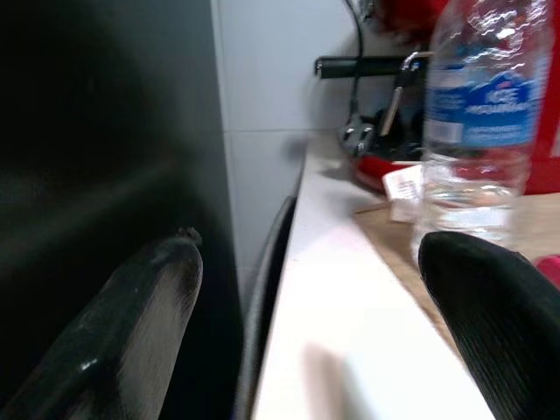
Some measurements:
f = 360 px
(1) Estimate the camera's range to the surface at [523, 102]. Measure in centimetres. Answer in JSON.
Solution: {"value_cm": 19.5}
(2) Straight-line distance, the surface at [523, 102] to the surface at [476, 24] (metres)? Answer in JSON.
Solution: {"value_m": 0.051}
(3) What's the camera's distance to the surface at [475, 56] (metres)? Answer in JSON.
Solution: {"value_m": 0.193}
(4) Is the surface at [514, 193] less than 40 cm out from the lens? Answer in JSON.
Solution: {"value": true}
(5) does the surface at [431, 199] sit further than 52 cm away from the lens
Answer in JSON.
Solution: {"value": false}
